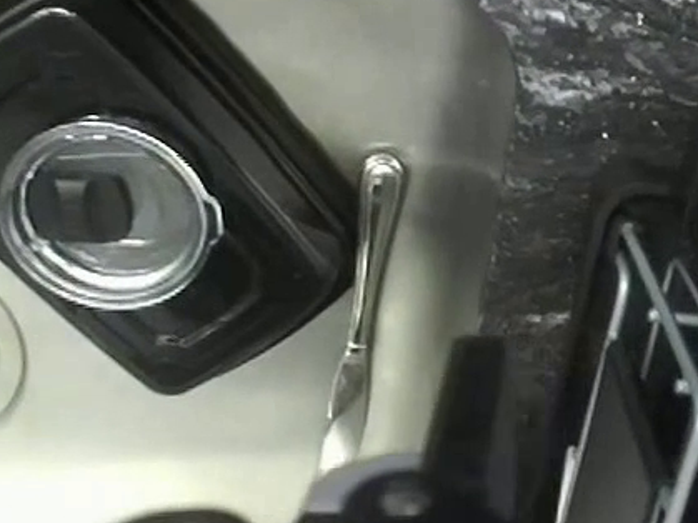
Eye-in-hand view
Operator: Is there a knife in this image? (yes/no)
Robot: Yes
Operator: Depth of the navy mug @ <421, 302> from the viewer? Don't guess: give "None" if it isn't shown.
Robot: None
